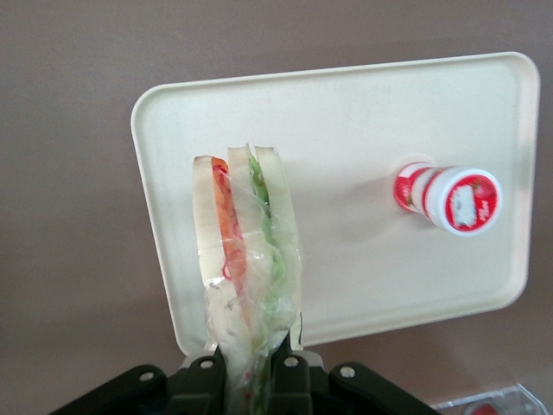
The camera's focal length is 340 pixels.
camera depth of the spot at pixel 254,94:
29.4 cm
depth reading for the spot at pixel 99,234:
30.4 cm
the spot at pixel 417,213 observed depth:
34.1 cm
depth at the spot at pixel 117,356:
33.2 cm
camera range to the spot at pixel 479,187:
24.8 cm
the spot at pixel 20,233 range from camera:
29.5 cm
